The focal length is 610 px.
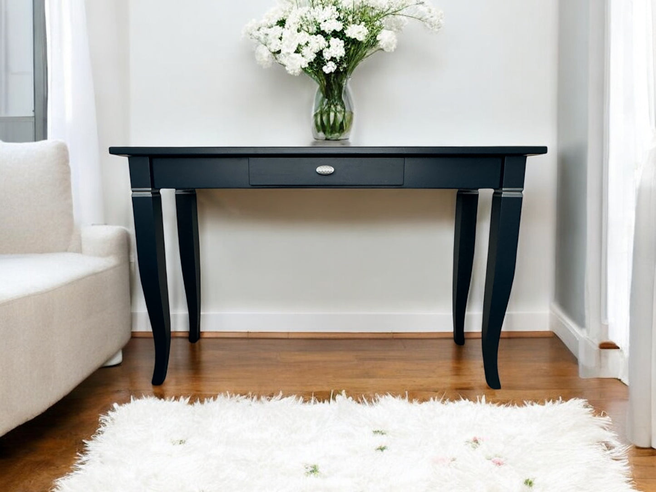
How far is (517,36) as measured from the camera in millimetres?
2422

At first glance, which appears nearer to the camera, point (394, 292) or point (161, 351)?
point (161, 351)

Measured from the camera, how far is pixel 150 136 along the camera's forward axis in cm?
247

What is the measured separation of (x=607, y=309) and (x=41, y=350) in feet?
5.37

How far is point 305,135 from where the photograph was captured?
2447mm

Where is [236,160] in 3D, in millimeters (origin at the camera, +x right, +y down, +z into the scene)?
(-277, -259, 1867)

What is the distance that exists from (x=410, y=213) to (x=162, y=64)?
115 cm

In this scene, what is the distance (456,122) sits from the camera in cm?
244

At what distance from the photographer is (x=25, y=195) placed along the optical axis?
72.9 inches

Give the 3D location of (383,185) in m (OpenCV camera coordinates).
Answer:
(0.17, -0.18, 1.87)

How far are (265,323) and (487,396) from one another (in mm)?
1019

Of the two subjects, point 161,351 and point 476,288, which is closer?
point 161,351

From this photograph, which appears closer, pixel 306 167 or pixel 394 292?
pixel 306 167

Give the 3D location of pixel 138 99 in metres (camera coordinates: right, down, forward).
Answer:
(-0.76, -0.59, 2.46)

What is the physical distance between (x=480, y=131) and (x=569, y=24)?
496 mm

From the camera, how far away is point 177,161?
187 centimetres

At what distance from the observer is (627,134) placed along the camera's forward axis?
1.82 m

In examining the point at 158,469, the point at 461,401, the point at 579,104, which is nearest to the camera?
the point at 158,469

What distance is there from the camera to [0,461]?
1.39 meters

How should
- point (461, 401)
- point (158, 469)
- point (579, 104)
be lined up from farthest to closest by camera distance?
point (579, 104)
point (461, 401)
point (158, 469)

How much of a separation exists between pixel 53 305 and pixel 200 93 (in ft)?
3.99

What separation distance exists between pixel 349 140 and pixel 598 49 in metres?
0.87

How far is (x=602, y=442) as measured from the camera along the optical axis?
145cm
